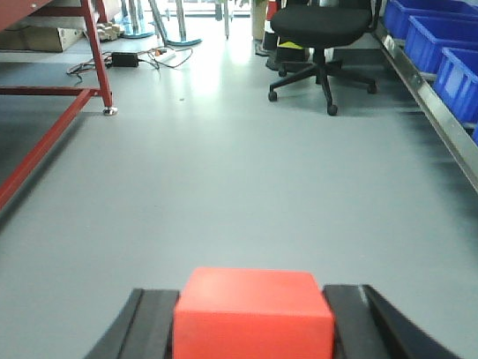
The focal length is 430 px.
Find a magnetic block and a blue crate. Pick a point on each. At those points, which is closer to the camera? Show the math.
Magnetic block: at (255, 330), depth ≈ 9.0 cm
Blue crate: at (399, 28), depth ≈ 225.6 cm
Comparison: 9.0 < 225.6
Closer to the camera: magnetic block
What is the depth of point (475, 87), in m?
1.519
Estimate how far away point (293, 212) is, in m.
1.726
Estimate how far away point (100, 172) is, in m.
1.981
